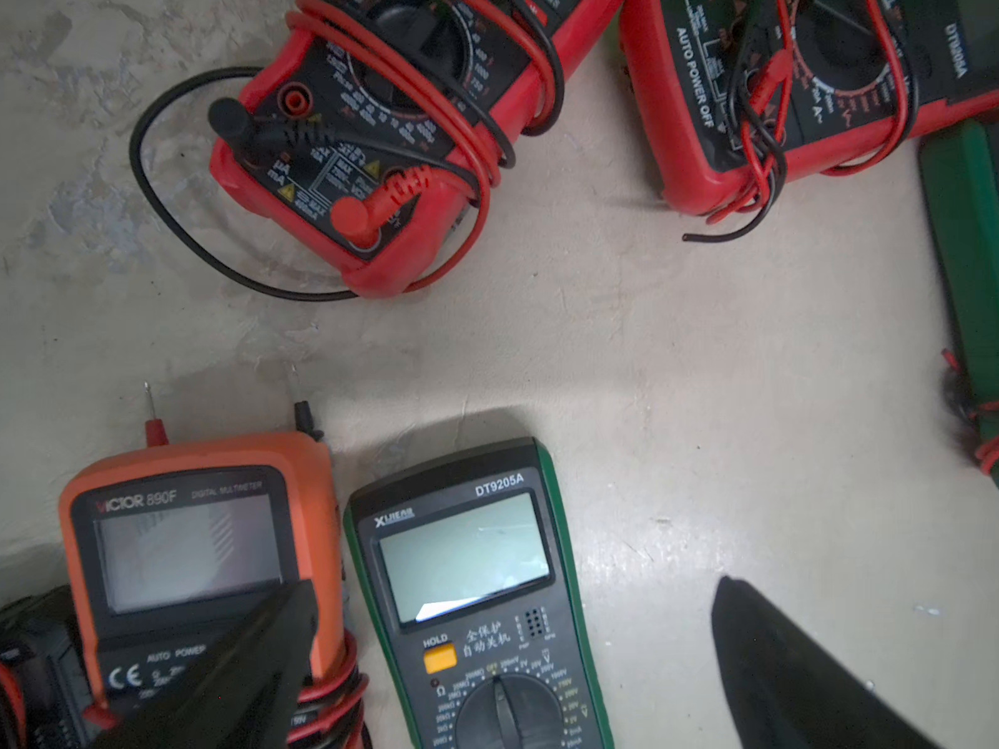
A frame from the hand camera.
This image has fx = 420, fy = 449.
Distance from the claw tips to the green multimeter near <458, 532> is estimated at seven centimetres.
